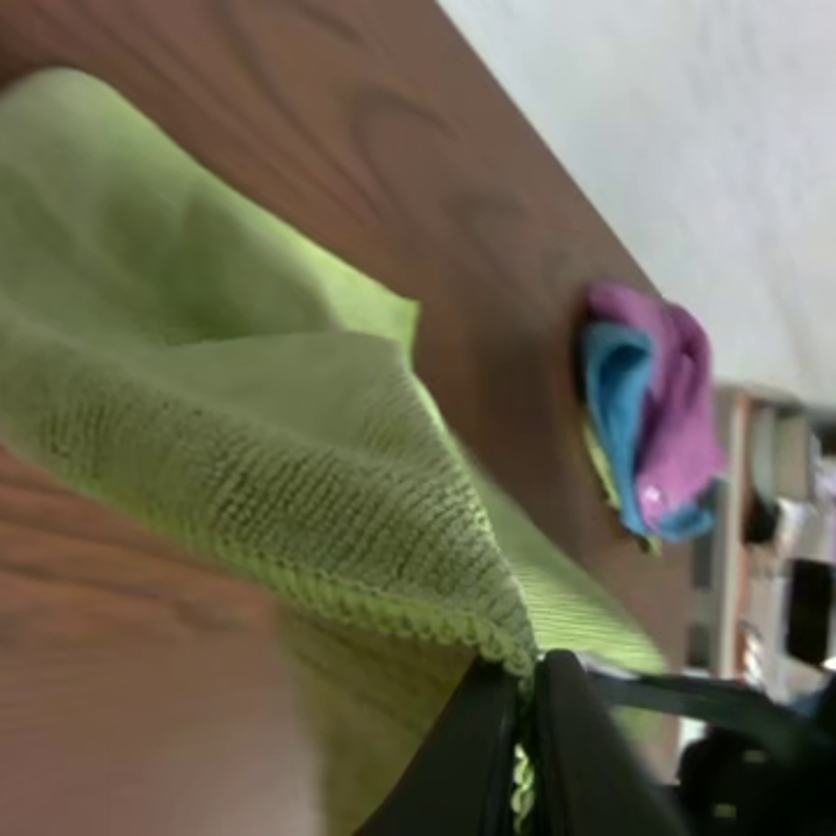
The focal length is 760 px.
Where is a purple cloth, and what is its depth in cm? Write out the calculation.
Pixel: (681, 460)
Edges: (640, 292), (692, 499)
Apparent size = √((692 − 640)² + (499 − 292)²) = 213 px
Real size ≈ 21.4 cm
Depth = focal length × real size ÷ apparent size = 760 × 21.4 ÷ 213 = 76.4 cm
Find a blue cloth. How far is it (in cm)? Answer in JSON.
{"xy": [618, 349], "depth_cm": 62.8}
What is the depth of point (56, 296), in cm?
22.8
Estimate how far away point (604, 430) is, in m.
0.649
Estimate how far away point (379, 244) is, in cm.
39.3
